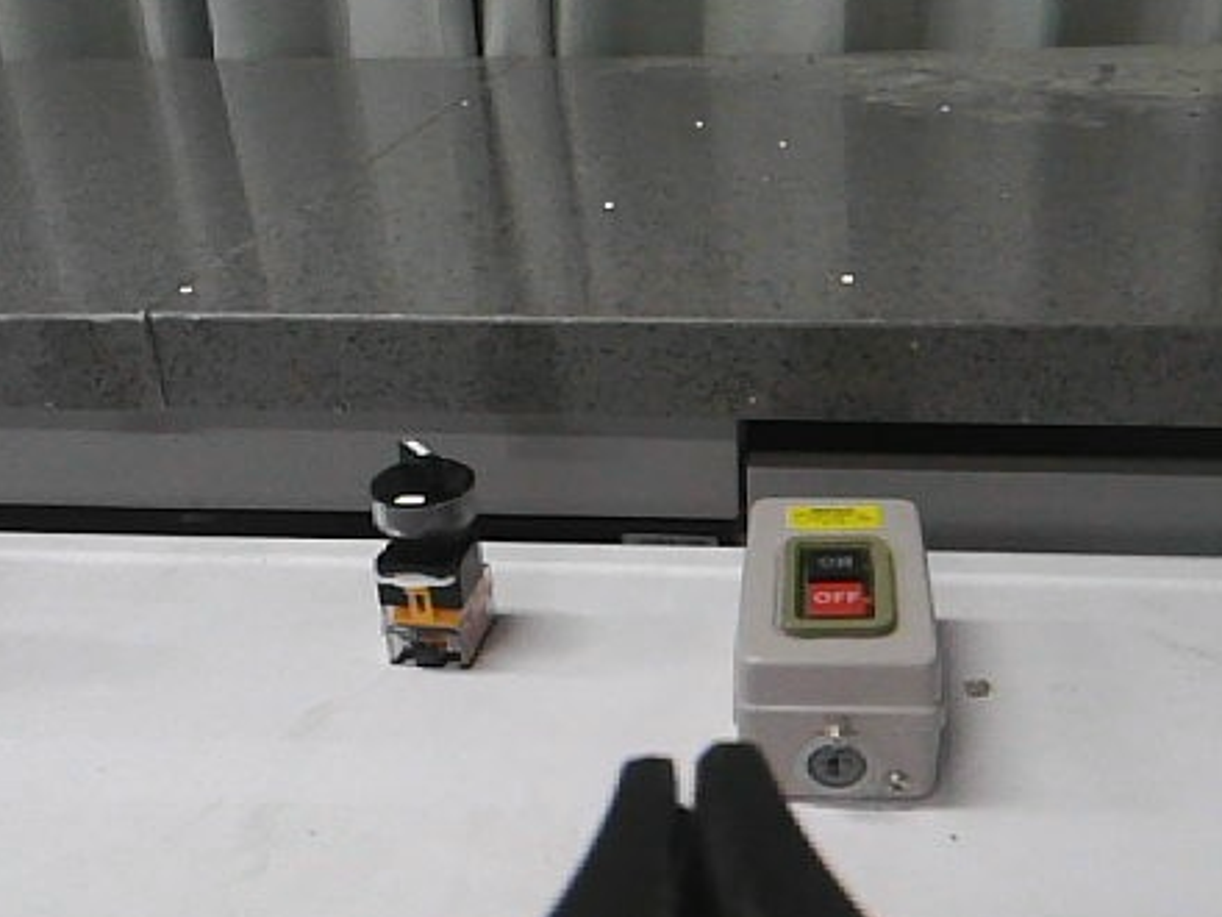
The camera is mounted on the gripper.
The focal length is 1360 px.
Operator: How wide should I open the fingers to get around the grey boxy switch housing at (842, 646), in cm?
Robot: About 5.8 cm.
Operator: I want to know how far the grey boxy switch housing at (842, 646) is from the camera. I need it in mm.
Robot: About 380 mm.
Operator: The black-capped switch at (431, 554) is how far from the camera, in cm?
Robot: About 44.7 cm.
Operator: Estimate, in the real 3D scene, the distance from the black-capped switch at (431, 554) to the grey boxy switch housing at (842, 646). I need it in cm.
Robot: About 14.4 cm.
